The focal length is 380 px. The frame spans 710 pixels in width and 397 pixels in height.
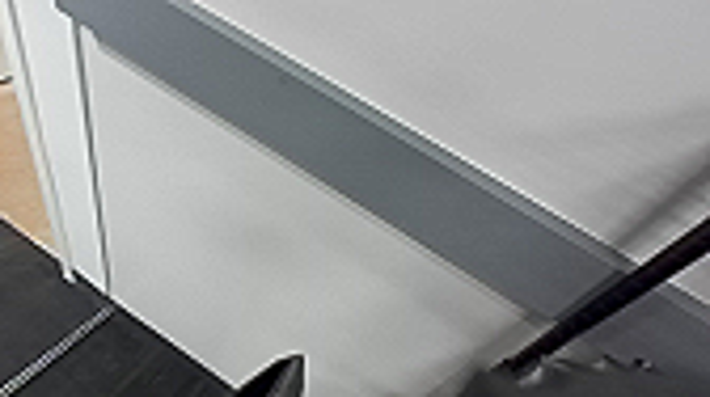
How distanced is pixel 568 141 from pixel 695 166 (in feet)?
0.390

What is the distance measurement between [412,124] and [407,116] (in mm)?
12

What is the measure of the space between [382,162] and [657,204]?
1.023ft

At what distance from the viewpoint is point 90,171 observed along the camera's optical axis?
887 mm

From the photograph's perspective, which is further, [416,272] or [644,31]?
[416,272]

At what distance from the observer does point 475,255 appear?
501mm

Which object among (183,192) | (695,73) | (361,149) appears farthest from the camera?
(183,192)

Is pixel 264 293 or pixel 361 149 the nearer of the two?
pixel 361 149

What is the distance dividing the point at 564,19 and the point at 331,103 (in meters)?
0.266

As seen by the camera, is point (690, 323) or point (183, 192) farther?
point (183, 192)

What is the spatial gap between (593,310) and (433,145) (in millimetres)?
263

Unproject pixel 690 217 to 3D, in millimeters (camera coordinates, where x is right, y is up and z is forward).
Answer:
(366, -9, 404)

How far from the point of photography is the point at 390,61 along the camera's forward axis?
461 millimetres

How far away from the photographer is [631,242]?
0.442 meters

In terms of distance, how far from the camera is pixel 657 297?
427mm

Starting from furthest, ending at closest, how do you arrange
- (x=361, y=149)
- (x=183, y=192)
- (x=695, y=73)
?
(x=183, y=192)
(x=361, y=149)
(x=695, y=73)

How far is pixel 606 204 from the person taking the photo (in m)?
0.437

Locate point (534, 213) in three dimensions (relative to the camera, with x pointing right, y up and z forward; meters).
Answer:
(0.221, -0.005, 0.454)

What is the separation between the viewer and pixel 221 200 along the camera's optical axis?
28.67 inches

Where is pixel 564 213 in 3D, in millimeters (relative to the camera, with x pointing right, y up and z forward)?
(262, -5, 462)

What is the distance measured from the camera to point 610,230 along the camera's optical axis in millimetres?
448

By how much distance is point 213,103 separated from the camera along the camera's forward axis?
571mm

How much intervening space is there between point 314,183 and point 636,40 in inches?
16.84
